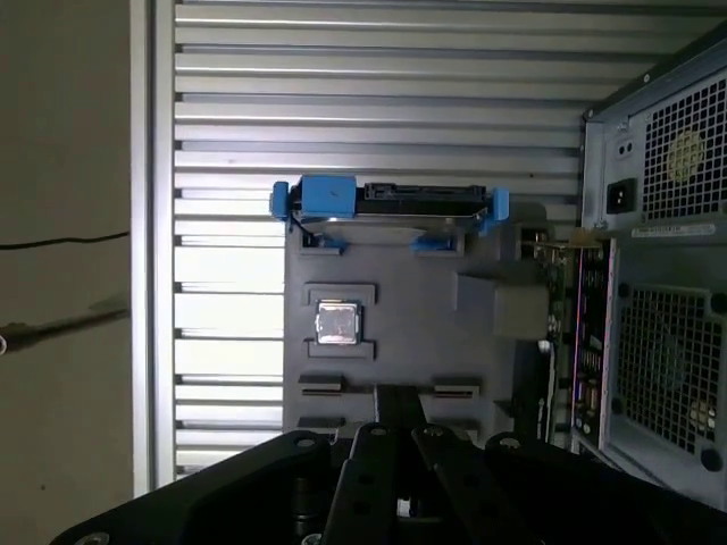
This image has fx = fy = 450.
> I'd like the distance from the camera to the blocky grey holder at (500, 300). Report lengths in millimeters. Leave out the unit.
237
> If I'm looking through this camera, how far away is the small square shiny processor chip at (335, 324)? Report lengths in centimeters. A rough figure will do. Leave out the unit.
36
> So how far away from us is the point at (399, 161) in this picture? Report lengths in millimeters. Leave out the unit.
374
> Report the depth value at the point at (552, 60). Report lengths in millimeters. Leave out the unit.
371
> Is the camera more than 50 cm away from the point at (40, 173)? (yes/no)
yes
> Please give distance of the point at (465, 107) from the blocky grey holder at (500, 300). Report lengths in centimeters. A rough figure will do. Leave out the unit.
21
